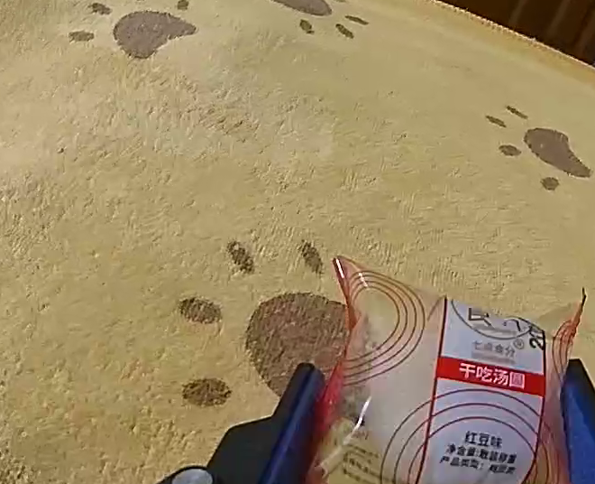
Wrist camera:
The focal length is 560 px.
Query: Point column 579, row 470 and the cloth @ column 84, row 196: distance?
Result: Roughly 166 millimetres
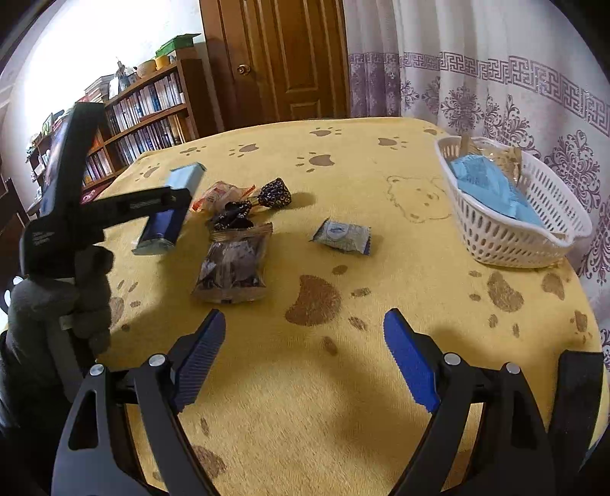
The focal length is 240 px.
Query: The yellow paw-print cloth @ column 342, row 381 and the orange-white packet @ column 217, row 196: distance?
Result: Roughly 227 millimetres
